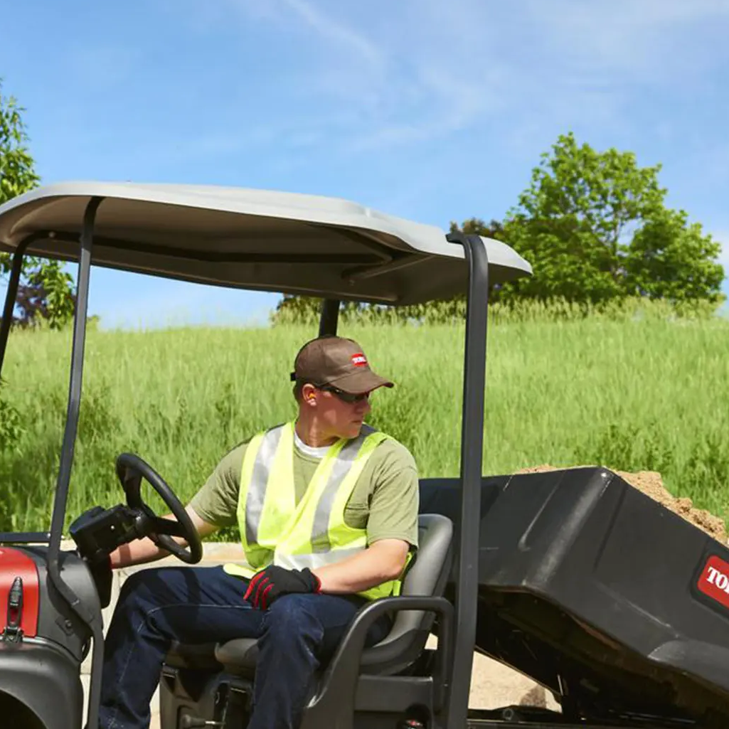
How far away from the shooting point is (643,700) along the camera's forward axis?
6132 millimetres

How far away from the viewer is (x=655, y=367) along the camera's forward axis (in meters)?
20.0

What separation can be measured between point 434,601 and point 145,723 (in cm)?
92

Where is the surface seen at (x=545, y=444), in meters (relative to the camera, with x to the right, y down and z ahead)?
(1.63, 0.72, 16.11)

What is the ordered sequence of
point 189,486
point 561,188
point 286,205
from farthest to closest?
point 561,188
point 189,486
point 286,205

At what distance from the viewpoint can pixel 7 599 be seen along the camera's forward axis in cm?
512

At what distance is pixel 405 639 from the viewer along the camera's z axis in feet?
17.6

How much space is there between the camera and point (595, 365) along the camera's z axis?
2008cm

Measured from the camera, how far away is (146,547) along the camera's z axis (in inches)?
228

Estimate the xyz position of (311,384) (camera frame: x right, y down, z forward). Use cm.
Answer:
(-17, 6, 559)

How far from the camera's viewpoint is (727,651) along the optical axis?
5687 mm

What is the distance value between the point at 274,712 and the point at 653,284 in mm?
47766

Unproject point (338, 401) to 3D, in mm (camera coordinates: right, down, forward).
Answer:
(-79, 115, 5592)

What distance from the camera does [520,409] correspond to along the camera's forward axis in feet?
56.9

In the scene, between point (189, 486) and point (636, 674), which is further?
point (189, 486)

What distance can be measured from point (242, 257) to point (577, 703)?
1.95 metres

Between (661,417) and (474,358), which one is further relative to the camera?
(661,417)

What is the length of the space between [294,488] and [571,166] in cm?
4701

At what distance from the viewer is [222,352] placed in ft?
72.1

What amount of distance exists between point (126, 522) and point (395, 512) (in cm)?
80

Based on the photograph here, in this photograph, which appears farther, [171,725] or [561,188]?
[561,188]

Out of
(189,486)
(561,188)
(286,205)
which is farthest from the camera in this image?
(561,188)

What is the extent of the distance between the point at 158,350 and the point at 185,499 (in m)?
7.21
